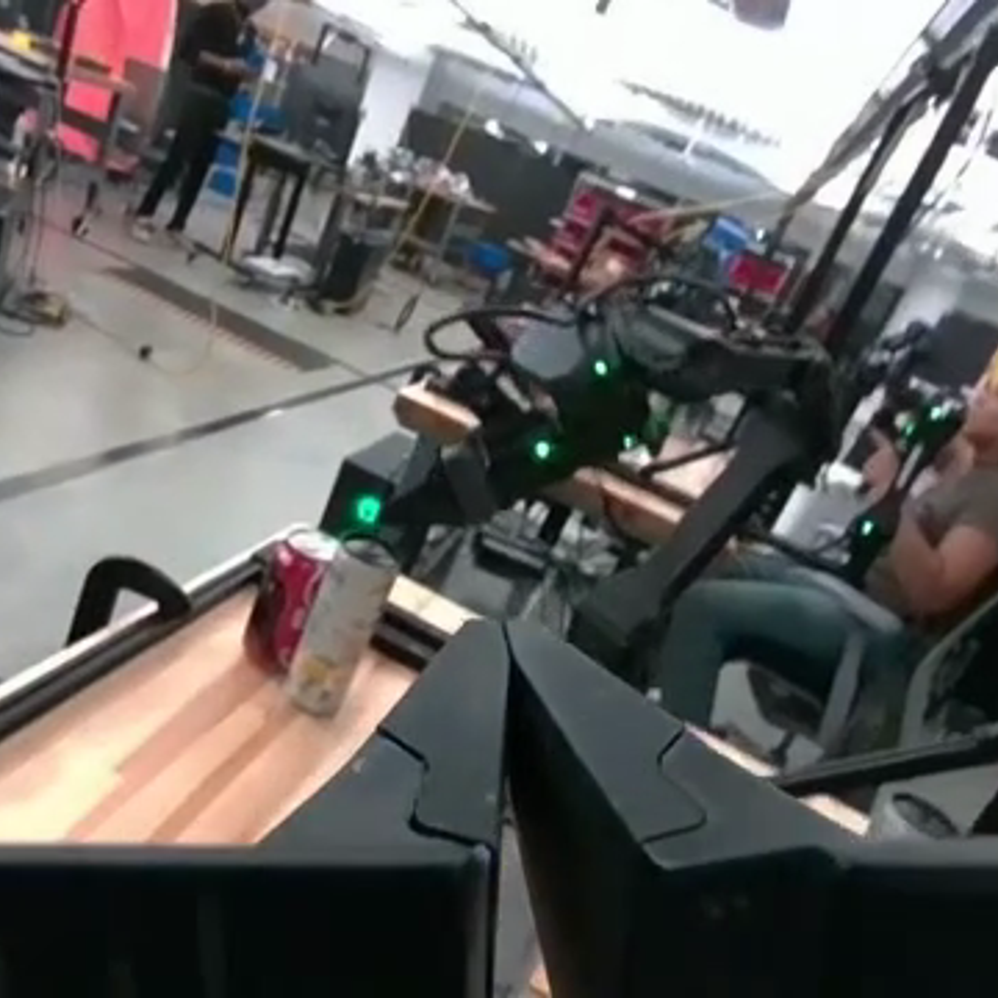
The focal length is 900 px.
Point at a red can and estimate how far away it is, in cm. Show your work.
Pixel: (303, 553)
Endpoints: (256, 663), (312, 530)
Size in the image = √((312 − 256)² + (663 − 530)²) = 144 px
Actual size ≈ 13.3 cm
Distance = focal length × actual size ÷ size in the image = 900 × 13.3 ÷ 144 = 83.1 cm
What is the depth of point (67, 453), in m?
3.036
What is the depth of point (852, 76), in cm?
455.7
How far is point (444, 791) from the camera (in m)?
0.064
